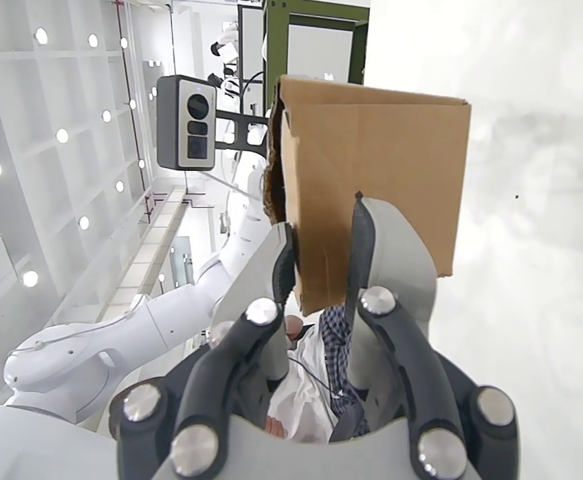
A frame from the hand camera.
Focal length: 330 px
Prompt: Please tell me the depth of the carton near [377, 166] as seen from the camera.
Response: 12.8 cm.

Prompt: Tell me the distance from the viewpoint to the spot at pixel [579, 22].
Response: About 17.8 cm.

Prompt: For the spot at pixel [548, 307] and the spot at pixel [339, 24], which is farther from the camera?
Response: Farther: the spot at pixel [339, 24]

Prompt: Which one is more distant from the lens: the spot at pixel [100, 222] or the spot at pixel [99, 388]?
Response: The spot at pixel [100, 222], I'd say.

Prompt: Distance of the spot at pixel [253, 72] from the lens?
Response: Somewhere near 146.6 cm.

Prompt: Could you estimate how far the spot at pixel [460, 145] is from the camera?
Response: That's 13.5 cm.

Prompt: Work out how far the spot at pixel [579, 22] is from the carton near [377, 166].
Response: Roughly 20.5 cm.

Prompt: What's the length of the vector from the spot at pixel [548, 307] to the spot at pixel [460, 145]?
Response: The distance is about 18.4 cm.

